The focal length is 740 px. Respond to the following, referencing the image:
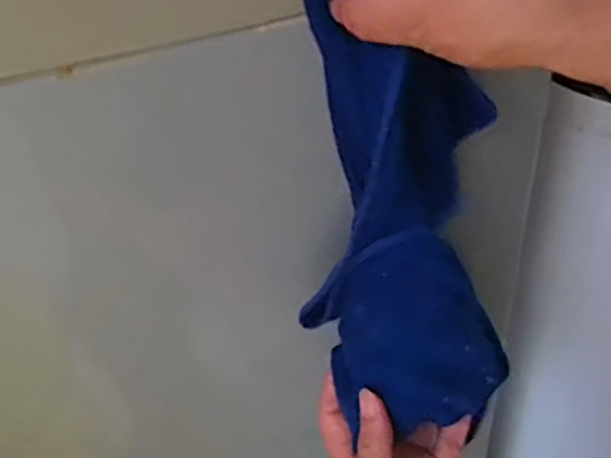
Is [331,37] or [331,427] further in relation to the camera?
[331,427]

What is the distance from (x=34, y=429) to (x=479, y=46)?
0.72m

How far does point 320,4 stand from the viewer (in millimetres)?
350

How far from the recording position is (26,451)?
844 mm

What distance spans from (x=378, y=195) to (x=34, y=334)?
596mm

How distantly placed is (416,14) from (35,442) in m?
0.72

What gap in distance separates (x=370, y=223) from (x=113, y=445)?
0.61m

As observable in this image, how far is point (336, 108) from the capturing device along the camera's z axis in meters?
0.38

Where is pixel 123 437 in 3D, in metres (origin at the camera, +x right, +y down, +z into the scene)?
(-0.212, 0.246, 0.882)

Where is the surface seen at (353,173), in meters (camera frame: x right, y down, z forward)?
(0.026, -0.029, 0.393)

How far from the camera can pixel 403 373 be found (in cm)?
38.9

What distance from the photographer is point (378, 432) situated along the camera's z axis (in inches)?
15.10

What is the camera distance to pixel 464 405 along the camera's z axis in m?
0.39

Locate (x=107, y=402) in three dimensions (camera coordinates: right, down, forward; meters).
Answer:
(-0.228, 0.202, 0.877)

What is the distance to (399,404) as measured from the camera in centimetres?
39.3

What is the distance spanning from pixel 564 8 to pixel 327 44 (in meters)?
0.12

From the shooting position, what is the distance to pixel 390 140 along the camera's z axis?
1.184ft

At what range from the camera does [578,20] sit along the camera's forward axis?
28.1 centimetres

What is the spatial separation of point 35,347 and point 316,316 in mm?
526
